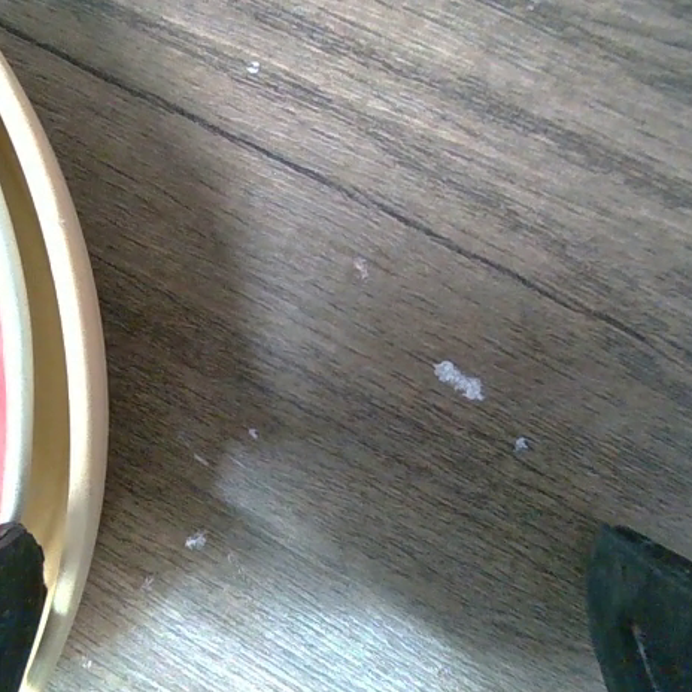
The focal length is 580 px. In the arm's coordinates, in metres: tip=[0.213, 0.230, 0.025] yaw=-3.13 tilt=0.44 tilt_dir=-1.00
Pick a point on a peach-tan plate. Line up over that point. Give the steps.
Peach-tan plate: at (76, 367)
Where the gripper would land: (332, 531)
Gap right in the picture ~ -0.033 m
Gap up in the picture ~ 0.032 m
Picture right, in the arm's axes = (cos(yaw), sin(yaw)) = (cos(-3.13), sin(-3.13)) = (-1.000, -0.012)
Picture up, in the arm's axes = (-sin(yaw), cos(yaw)) = (0.012, -1.000)
Move = gap right * picture right + gap up * picture up = -0.033 * (-1.000, -0.012) + 0.032 * (0.012, -1.000) = (0.033, -0.032) m
Goal = tip + move = (0.213, 0.230) + (0.033, -0.032) = (0.246, 0.198) m
Length of the move = sqrt(0.033**2 + (-0.032)**2) = 0.046 m
Already lined up (within 0.02 m)? 0.046 >= 0.02, so no
